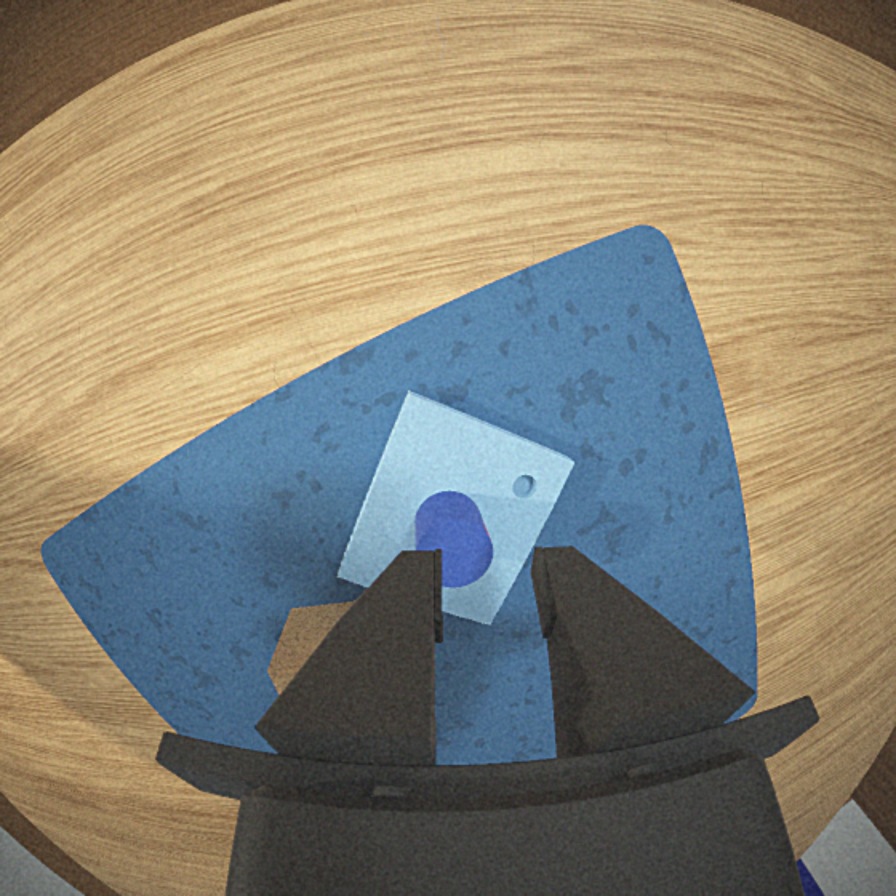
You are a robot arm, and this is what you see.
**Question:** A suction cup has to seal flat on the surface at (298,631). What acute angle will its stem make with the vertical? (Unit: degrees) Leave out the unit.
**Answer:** 90

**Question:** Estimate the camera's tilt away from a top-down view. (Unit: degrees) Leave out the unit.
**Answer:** 15

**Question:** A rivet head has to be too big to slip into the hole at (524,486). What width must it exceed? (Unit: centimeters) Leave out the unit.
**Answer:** 0.9

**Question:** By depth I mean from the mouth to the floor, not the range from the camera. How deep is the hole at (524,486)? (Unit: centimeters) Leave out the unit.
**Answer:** 0.6

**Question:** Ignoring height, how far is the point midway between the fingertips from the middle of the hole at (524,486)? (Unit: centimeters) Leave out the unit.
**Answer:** 2.2

